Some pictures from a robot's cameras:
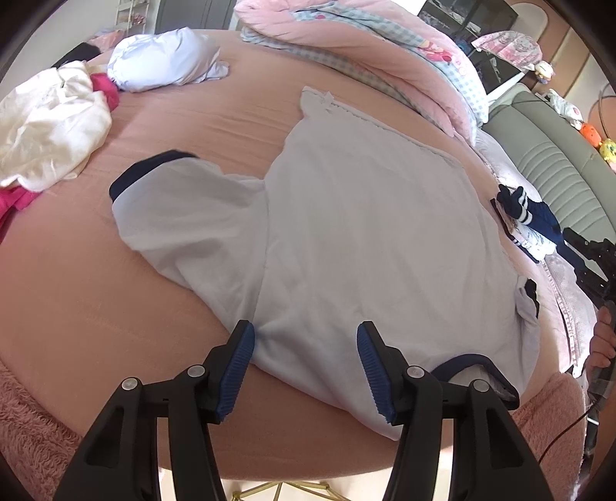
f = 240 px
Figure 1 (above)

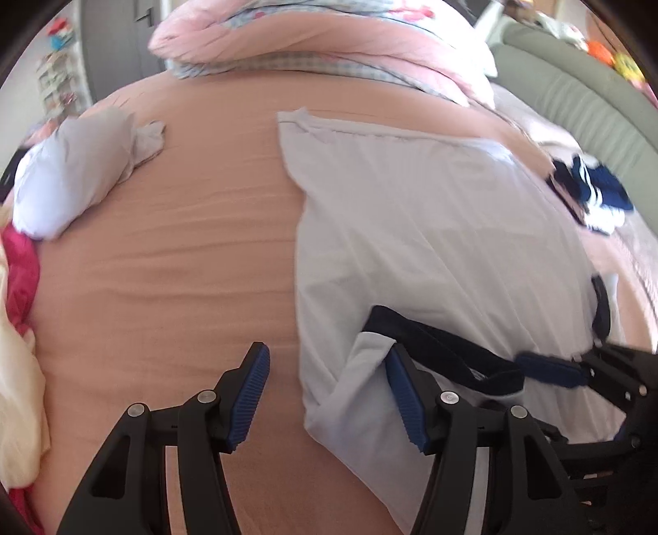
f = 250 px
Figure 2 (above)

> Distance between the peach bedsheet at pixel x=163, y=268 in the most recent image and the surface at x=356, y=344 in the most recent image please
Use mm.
130 millimeters
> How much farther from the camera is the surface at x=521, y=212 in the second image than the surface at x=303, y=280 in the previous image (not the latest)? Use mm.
88 millimeters
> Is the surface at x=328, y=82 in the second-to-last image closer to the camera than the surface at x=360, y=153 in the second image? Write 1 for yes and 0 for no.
0
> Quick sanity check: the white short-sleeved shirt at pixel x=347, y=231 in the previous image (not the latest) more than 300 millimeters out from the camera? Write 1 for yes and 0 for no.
0
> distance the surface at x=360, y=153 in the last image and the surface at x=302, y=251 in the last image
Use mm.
148 millimeters
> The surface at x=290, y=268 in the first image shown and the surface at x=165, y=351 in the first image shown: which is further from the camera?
The surface at x=290, y=268 in the first image shown
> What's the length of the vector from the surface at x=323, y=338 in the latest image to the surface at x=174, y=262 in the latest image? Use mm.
109 millimeters
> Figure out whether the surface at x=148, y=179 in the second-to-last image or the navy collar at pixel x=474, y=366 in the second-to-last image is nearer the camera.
The surface at x=148, y=179 in the second-to-last image
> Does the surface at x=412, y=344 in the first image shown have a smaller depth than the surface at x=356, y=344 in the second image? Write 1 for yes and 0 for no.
0
